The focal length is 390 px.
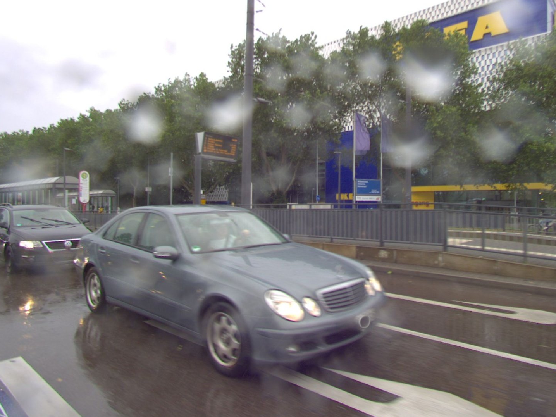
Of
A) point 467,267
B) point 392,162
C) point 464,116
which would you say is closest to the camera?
point 467,267

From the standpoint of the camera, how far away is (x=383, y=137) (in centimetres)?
3862

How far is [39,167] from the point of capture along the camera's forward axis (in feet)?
247

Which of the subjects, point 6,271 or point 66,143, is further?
point 66,143

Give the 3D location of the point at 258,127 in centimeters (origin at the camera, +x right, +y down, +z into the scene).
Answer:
(-204, -826, 4063)

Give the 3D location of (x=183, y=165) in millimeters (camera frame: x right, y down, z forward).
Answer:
(-13626, -6096, 57002)

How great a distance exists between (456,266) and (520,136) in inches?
1240

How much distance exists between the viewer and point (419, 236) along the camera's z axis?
798cm

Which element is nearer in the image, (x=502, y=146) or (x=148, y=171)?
(x=502, y=146)

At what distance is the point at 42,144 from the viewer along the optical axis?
7292 cm

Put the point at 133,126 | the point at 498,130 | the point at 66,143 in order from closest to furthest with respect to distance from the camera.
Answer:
the point at 498,130, the point at 133,126, the point at 66,143

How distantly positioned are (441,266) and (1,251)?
31.0ft

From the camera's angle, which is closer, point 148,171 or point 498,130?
point 498,130

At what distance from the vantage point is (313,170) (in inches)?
1885

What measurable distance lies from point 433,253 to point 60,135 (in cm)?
7995

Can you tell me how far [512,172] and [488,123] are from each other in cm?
570

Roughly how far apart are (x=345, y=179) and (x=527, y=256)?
62753mm

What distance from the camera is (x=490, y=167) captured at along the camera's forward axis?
33.1 m

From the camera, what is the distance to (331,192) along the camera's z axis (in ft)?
232

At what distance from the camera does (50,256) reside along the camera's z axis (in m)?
8.36

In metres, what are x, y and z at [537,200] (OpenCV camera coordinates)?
(33.72, -0.94, 48.57)

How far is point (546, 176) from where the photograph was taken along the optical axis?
1162 inches

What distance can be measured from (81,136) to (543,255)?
75.6 m
